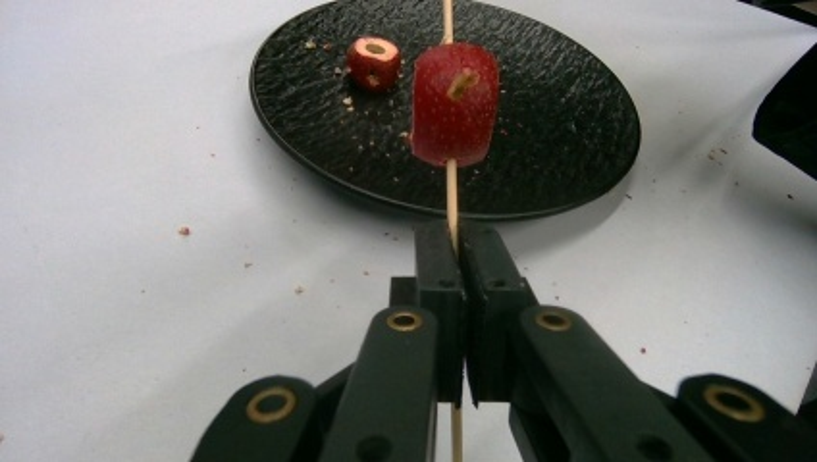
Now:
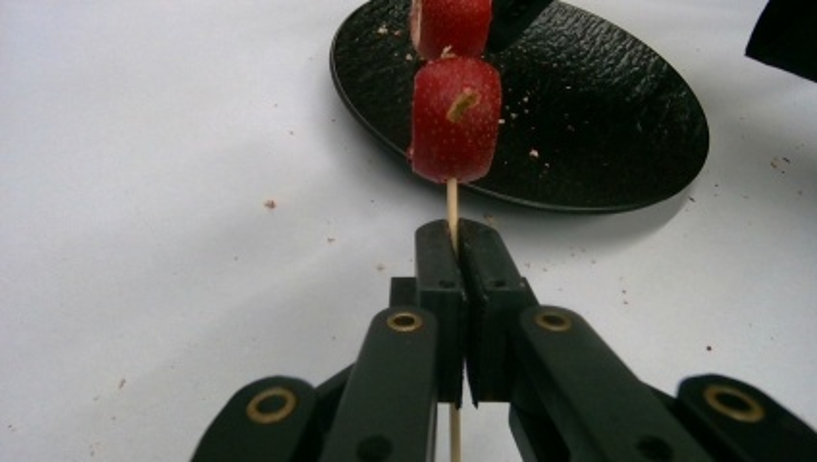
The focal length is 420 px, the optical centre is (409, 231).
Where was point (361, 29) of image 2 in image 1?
[286, 45]
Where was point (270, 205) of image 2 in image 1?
[184, 232]
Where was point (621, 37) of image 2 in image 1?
[555, 38]
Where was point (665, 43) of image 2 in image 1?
[605, 42]
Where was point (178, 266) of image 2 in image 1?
[78, 305]
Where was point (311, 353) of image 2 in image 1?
[219, 388]
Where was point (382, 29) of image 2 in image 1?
[309, 44]
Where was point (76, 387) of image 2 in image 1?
out of view
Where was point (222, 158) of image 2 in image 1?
[136, 186]
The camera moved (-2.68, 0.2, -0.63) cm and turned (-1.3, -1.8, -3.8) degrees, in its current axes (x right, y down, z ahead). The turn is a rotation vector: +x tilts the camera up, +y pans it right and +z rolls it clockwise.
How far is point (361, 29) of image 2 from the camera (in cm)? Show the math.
Same point in image 1: (286, 45)
Lens distortion: small
With the camera's turn undone = (286, 45) rotated by (1.3, 1.8, 3.8) degrees = (312, 28)
Disparity in x = 312 - 361 = -49 px
Pixels from centre = 312 - 409 = -97 px
Depth = (focal length * move right - pixels from centre * move ahead) / disparity = (420 * (-2.68) - (-97) * (-0.63)) / (-49) = (-1125.6 - 61.11) / (-49) = -1186.71 / (-49) = 24.2 cm
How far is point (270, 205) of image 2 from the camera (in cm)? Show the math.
Same point in image 1: (184, 232)
Lens distortion: small
With the camera's turn undone = (184, 232) rotated by (1.3, 1.8, 3.8) degrees = (201, 208)
Disparity in x = 201 - 270 = -69 px
Pixels from centre = 201 - 409 = -208 px
Depth = (focal length * move right - pixels from centre * move ahead) / disparity = (420 * (-2.68) - (-208) * (-0.63)) / (-69) = (-1125.6 - 131.04) / (-69) = -1256.64 / (-69) = 18.2 cm
